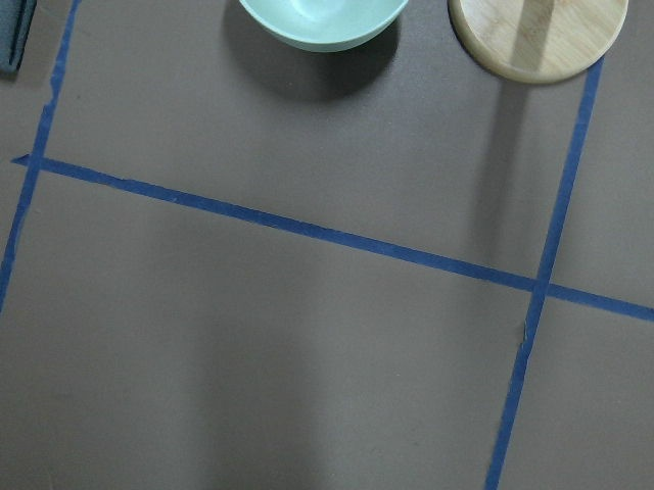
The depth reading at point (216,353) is 361 mm.
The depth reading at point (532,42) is 350 mm.
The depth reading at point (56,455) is 362 mm.
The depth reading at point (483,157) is 358 mm.
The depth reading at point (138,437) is 361 mm.
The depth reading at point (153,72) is 362 mm.
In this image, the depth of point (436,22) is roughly 359 mm.
